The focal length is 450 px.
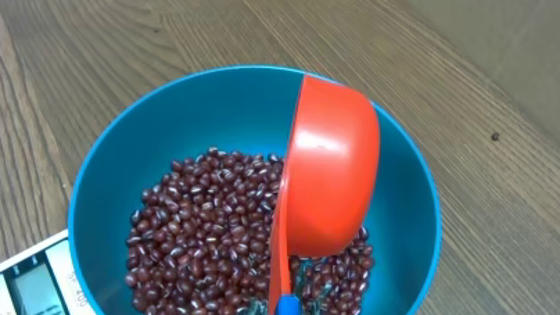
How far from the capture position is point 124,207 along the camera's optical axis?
0.238 metres

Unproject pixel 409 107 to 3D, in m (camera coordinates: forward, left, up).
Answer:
(0.400, -0.117, 0.045)

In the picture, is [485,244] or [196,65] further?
[196,65]

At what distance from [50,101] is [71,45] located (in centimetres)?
6.9

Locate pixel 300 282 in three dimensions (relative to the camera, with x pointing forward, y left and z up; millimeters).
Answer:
(240, -11, -67)

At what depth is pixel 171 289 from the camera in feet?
0.738

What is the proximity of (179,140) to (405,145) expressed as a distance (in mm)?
130

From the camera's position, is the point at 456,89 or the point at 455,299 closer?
the point at 455,299

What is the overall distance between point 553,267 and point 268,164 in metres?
0.222

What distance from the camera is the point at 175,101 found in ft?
0.828

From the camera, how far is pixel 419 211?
22.0 centimetres

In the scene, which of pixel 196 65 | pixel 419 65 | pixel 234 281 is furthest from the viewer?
pixel 419 65

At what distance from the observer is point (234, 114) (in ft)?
0.903

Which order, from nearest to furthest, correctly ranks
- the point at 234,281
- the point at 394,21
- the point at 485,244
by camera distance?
1. the point at 234,281
2. the point at 485,244
3. the point at 394,21

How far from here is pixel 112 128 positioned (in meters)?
0.226

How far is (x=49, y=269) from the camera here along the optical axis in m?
0.267

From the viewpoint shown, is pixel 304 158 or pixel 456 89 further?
pixel 456 89

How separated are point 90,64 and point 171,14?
0.316 ft

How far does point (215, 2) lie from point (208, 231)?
0.296 m

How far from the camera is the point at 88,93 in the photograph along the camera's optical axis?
37.8 centimetres

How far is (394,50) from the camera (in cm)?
44.5

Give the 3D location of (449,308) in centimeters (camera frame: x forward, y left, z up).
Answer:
(29.1, -11.3, -10.1)

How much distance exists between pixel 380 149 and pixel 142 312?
0.148 meters
